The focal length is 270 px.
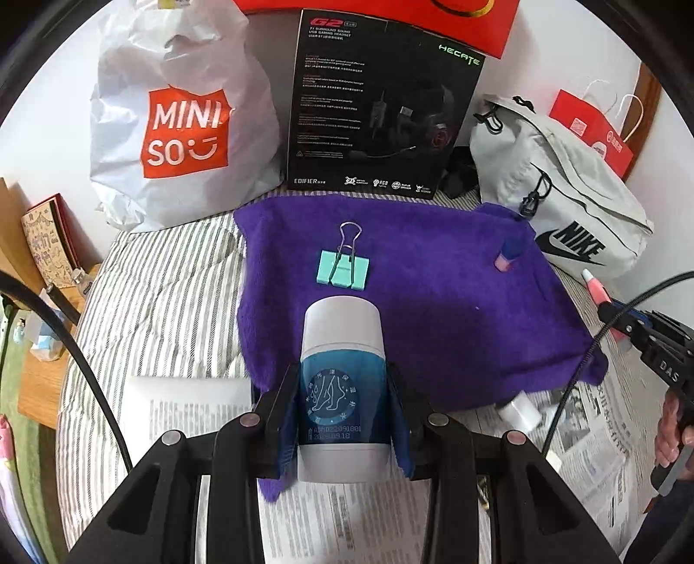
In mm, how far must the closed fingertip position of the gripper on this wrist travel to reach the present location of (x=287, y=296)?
101

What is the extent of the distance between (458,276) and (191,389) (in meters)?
0.266

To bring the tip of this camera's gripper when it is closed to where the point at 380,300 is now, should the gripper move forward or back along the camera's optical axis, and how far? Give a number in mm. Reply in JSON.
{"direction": "forward", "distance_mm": 97}

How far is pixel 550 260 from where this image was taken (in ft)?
1.032

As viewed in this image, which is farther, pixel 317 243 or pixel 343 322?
pixel 317 243

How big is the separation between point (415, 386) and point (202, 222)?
277 mm

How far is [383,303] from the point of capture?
0.742ft

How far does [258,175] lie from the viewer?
10.73 inches

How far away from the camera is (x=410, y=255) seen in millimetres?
267

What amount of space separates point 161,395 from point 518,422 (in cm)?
26.9

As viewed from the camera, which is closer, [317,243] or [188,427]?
[188,427]

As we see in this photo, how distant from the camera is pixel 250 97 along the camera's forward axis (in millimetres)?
166

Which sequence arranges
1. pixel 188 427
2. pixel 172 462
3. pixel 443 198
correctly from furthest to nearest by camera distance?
pixel 443 198, pixel 188 427, pixel 172 462

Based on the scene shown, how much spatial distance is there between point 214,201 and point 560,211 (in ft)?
1.407

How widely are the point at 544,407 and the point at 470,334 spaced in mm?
111

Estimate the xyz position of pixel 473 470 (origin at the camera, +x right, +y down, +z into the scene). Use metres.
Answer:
(0.035, 0.045, 0.053)

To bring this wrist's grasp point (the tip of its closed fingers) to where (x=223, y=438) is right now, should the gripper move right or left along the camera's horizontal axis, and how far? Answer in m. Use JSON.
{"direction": "left", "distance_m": 0.035}

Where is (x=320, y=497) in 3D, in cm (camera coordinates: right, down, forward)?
(-1.4, 12.5, 13.6)

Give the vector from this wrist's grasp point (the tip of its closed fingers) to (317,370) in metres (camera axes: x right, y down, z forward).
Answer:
(-0.009, -0.009, -0.035)

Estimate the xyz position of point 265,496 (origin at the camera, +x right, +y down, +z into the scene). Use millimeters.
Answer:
(-44, 111, 117)

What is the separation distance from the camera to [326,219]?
0.256 metres

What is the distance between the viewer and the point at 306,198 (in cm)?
24.9

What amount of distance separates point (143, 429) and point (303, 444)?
14.3cm

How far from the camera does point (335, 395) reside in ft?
0.290

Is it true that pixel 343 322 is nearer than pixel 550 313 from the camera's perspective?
Yes

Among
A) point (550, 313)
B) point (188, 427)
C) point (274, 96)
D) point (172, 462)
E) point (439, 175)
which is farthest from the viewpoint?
point (439, 175)

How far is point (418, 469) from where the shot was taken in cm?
6.4
